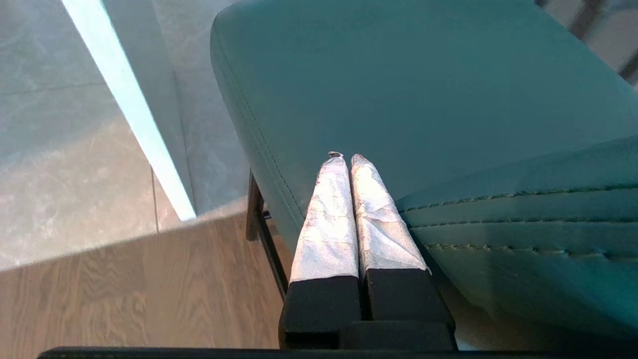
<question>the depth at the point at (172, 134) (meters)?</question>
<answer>0.749 meters</answer>
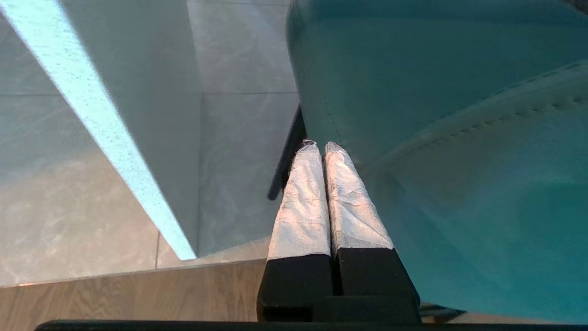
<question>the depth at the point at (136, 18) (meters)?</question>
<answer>0.378 meters</answer>
